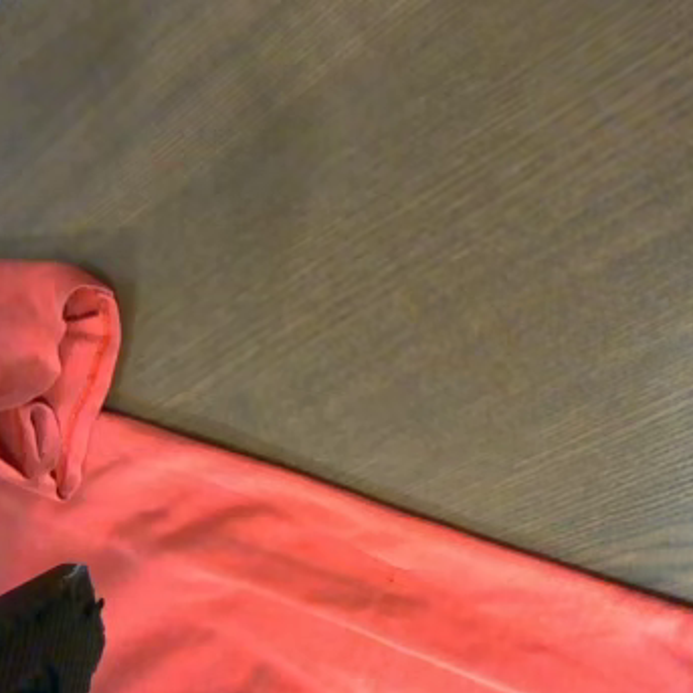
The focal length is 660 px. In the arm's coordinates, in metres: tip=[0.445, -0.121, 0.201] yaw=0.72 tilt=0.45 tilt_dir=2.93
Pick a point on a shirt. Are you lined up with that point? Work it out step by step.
Shirt: pixel (310, 609)
Going straight down, the gripper lands at: (535, 407)
Error right in the image: about -0.112 m
Error up in the image: about -0.111 m
Image right, in the arm's axes = (cos(yaw), sin(yaw)) = (cos(0.72), sin(0.72)) = (0.752, 0.659)
Image up, in the arm's axes = (-sin(yaw), cos(yaw)) = (-0.659, 0.752)
Move = error right * image right + error up * image up = -0.112 * (0.752, 0.659) + (-0.111) * (-0.659, 0.752) = (-0.011, -0.157) m
Target = tip + move = (0.445, -0.121) + (-0.011, -0.157) = (0.434, -0.278) m
Distance to move = sqrt((-0.011)^2 + (-0.157)^2) = 0.157 m
Lined up (within 0.02 m)? 0.157 >= 0.02, so no
